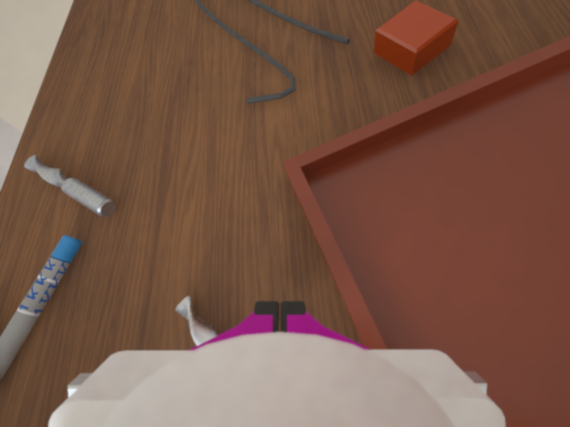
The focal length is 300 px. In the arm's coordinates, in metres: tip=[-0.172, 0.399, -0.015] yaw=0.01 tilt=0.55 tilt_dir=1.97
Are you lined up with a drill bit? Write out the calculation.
Drill bit: at (73, 188)
Going straight down, the gripper lands at: (284, 312)
Error right in the image ≈ -0.134 m
Error up in the image ≈ 0.078 m
Image right, in the arm's axes = (cos(yaw), sin(yaw)) = (cos(0.01), sin(0.01)) = (1.000, 0.010)
Image up, in the arm's axes = (-sin(yaw), cos(yaw)) = (-0.010, 1.000)
Move = error right · image right + error up · image up = -0.134 · (1.000, 0.010) + 0.078 · (-0.010, 1.000) = (-0.135, 0.077) m
New position = tip + move = (-0.172, 0.399) + (-0.135, 0.077) = (-0.307, 0.476) m
Distance to move = √((-0.135)² + 0.077²) = 0.155 m
Lined up (within 0.02 m)? 0.155 ≥ 0.02, so no
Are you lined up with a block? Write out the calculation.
Block: at (414, 36)
Going straight down, the gripper lands at: (284, 312)
Error right in the image ≈ 0.081 m
Error up in the image ≈ 0.148 m
Image right, in the arm's axes = (cos(yaw), sin(yaw)) = (cos(0.01), sin(0.01)) = (1.000, 0.010)
Image up, in the arm's axes = (-sin(yaw), cos(yaw)) = (-0.010, 1.000)
Move = error right · image right + error up · image up = 0.081 · (1.000, 0.010) + 0.148 · (-0.010, 1.000) = (0.080, 0.149) m
New position = tip + move = (-0.172, 0.399) + (0.080, 0.149) = (-0.092, 0.548) m
Distance to move = √(0.080² + 0.149²) = 0.169 m
Lined up (within 0.02 m)? 0.169 ≥ 0.02, so no
